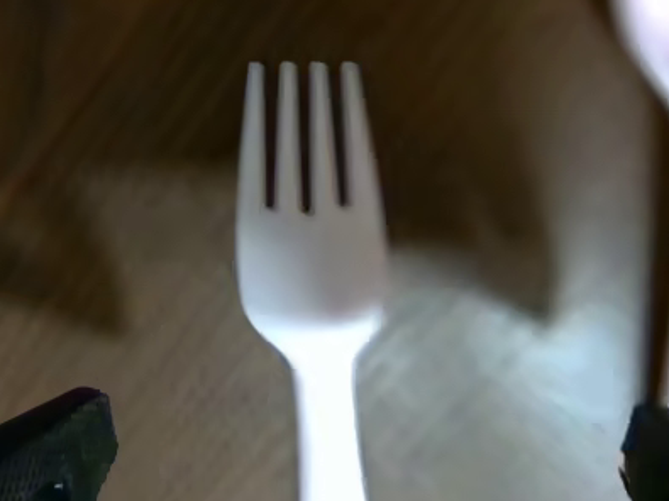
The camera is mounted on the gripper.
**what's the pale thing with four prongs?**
It's a white fork, probably plastic.

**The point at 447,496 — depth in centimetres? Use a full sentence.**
From the viewpoint of this photo, the point at 447,496 is 12.9 cm away.

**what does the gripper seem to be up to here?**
probably picking up cutlery

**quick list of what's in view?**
white fork, part of another white object, dark gripper tips, brown surface

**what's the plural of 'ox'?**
oxen

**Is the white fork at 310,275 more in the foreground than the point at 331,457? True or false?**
true

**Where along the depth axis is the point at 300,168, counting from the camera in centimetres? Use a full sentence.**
The point at 300,168 has a depth from the camera of 9.5 cm.

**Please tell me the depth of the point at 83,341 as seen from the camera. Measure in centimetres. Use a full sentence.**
The camera is separated from the point at 83,341 by 11.4 cm.

